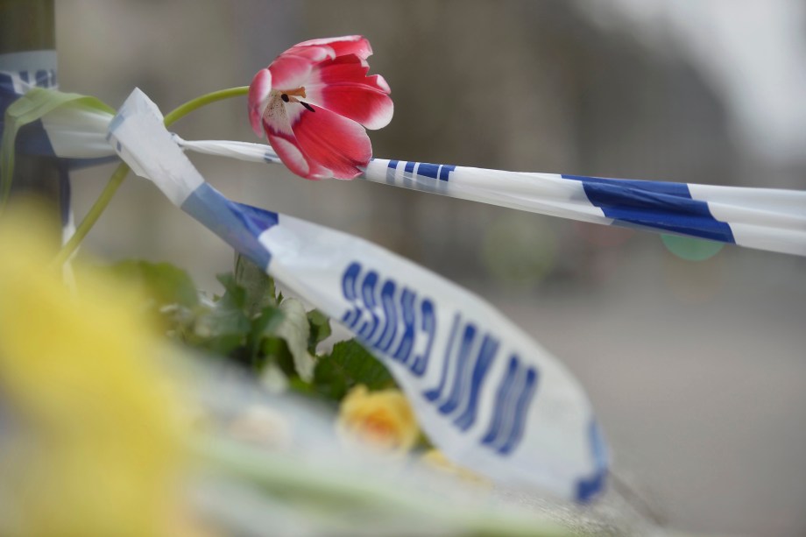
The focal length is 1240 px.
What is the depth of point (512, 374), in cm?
50.6
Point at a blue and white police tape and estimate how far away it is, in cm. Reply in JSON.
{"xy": [491, 187], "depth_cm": 58.4}
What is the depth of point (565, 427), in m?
0.500
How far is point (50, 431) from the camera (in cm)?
40.5
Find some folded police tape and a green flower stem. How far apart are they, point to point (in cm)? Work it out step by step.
Folded police tape: at (403, 328), depth ≈ 51.5 cm
Green flower stem: at (125, 170), depth ≈ 58.4 cm
Difference across the image ≈ 14.9 cm
Depth difference = 58.4 - 51.5 = 6.9 cm
Total distance = sqrt(difference across the image^2 + depth difference^2) = sqrt(14.9^2 + 6.9^2) = 16.4 cm
